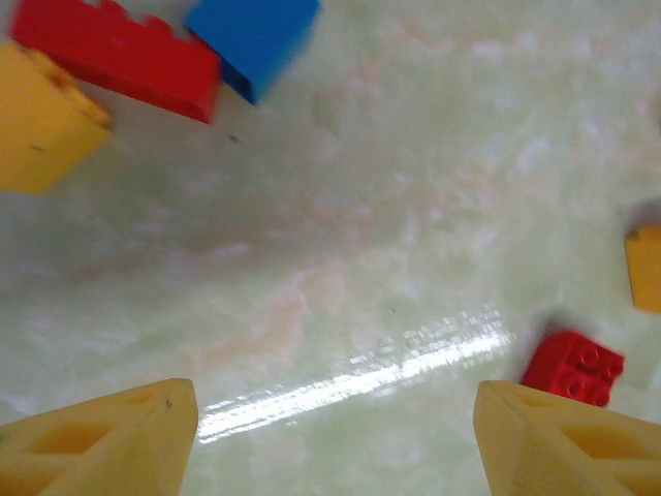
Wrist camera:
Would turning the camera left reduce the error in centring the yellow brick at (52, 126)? yes
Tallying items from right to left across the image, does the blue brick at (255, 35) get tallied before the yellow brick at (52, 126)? yes
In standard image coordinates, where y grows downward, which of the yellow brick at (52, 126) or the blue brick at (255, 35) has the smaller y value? the blue brick
